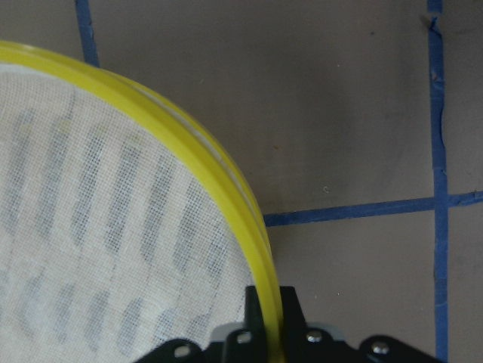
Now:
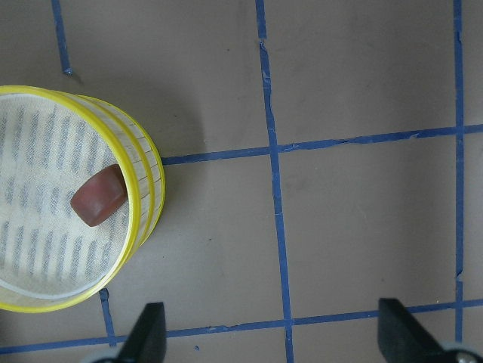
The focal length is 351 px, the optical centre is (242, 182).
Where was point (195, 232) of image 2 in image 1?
hidden
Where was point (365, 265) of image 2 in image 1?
out of view
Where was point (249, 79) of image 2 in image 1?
[407, 83]
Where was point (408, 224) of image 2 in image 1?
out of view
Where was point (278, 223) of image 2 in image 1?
[440, 319]
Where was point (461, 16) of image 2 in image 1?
out of view
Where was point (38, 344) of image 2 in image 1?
out of view
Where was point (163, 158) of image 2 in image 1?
hidden
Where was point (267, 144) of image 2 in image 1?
[431, 193]
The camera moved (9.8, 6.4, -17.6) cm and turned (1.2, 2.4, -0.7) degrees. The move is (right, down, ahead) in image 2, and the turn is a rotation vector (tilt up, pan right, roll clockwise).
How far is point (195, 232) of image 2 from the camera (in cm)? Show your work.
In image 1: hidden, so can't triangulate
Depth ≈ 46.1 cm
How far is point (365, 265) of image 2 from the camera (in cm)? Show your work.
In image 1: out of view, so can't triangulate
Depth ≈ 46.9 cm
